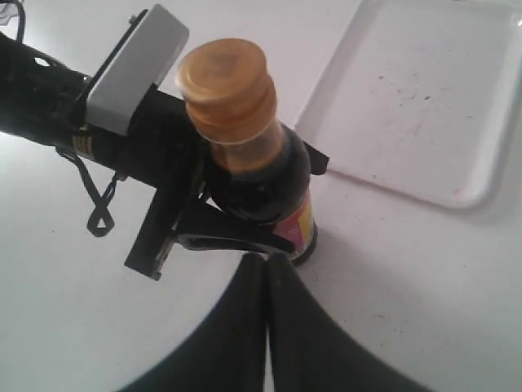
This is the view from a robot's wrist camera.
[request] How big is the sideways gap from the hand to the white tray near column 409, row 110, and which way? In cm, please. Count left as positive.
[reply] -16.6
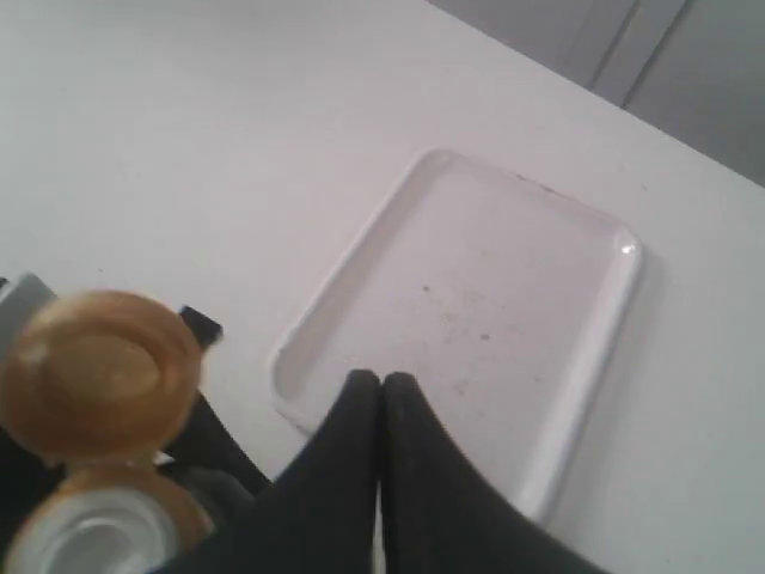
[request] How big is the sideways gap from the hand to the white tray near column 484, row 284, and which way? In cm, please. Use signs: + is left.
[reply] -8.1
